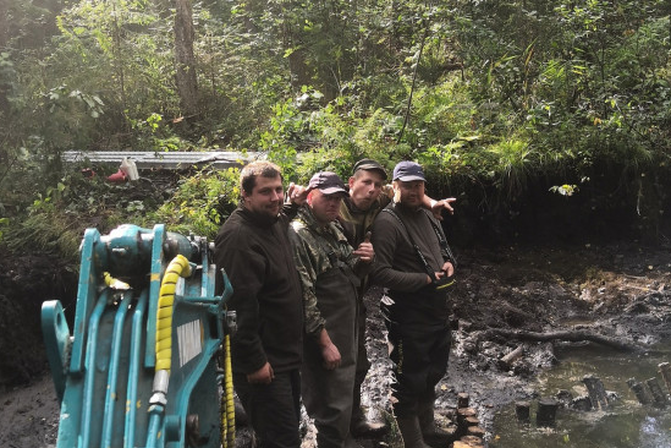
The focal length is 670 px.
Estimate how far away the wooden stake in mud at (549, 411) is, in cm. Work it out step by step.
Endpoints: (548, 398), (548, 426)
Real size: about 23.6 cm
Apparent size = 426 - 398 = 28 px
Depth = focal length * real size / apparent size = 670 * 23.6 / 28 = 564.7 cm
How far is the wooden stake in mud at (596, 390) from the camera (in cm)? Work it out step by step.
Endpoints: (589, 375), (603, 409)
Real size: about 33.2 cm
Apparent size = sqrt((603 - 589)^2 + (409 - 375)^2) = 37 px
Depth = focal length * real size / apparent size = 670 * 33.2 / 37 = 601.2 cm
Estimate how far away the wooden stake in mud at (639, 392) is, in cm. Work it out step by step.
Endpoints: (632, 378), (648, 405)
Real size: about 28.3 cm
Apparent size = sqrt((648 - 632)^2 + (405 - 378)^2) = 31 px
Depth = focal length * real size / apparent size = 670 * 28.3 / 31 = 611.6 cm
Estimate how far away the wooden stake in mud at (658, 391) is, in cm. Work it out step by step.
Endpoints: (650, 378), (664, 406)
Real size: about 28.5 cm
Apparent size = sqrt((664 - 650)^2 + (406 - 378)^2) = 31 px
Depth = focal length * real size / apparent size = 670 * 28.5 / 31 = 616.0 cm
